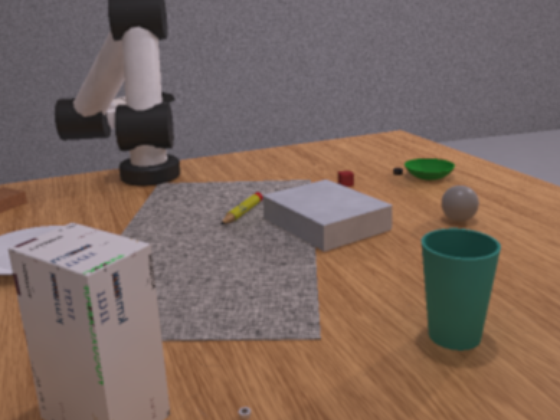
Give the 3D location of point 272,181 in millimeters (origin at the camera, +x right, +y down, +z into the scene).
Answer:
(-14, -56, 1133)

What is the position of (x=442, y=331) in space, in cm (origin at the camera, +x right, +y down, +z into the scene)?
(16.5, 12.2, 59.7)

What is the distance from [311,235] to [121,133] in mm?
479

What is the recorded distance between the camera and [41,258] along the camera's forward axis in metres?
0.446

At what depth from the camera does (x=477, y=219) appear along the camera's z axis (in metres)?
0.922

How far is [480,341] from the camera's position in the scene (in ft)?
1.991

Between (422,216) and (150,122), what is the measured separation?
0.539 m

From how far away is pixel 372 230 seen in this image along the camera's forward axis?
34.10 inches

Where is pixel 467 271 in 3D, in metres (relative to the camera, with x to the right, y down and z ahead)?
(0.177, 0.057, 0.556)

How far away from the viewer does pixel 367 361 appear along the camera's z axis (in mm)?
587

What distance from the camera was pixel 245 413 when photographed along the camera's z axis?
1.689 feet

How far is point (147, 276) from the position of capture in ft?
1.537

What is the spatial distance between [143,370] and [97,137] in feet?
2.976

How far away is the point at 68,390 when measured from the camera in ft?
1.582

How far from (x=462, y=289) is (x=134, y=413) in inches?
12.59

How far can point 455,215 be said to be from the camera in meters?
0.892

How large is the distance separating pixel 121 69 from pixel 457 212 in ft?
2.393
